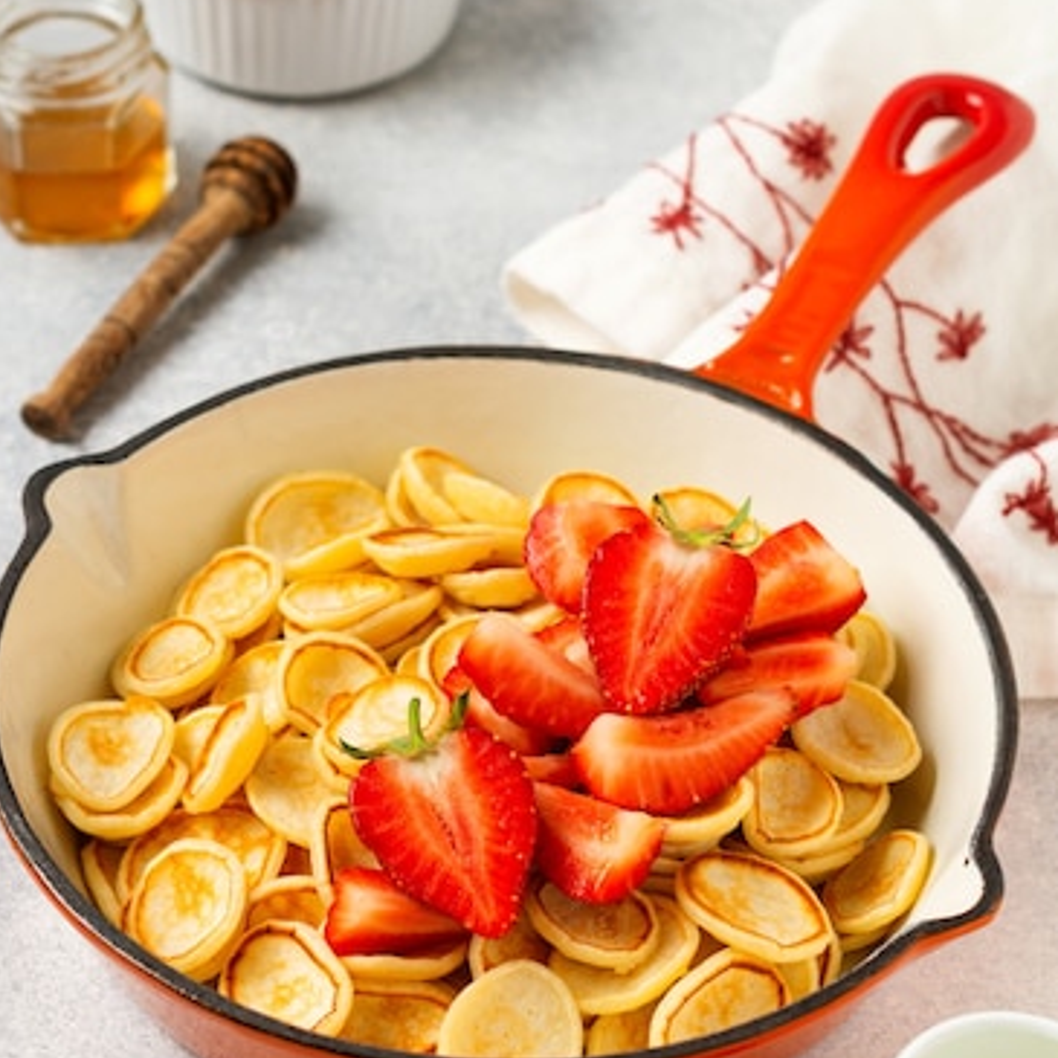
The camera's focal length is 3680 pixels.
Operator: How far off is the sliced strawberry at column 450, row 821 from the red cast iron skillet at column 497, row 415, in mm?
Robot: roughly 132 mm
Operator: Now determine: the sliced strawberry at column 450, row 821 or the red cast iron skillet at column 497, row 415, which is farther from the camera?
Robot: the red cast iron skillet
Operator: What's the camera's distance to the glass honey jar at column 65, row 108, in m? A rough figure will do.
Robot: roughly 0.86 m
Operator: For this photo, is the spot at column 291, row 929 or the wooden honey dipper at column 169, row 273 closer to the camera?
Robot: the spot at column 291, row 929
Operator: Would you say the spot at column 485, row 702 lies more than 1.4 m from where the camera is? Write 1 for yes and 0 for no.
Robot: 0
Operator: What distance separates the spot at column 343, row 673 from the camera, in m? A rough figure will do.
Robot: roughly 0.72 m
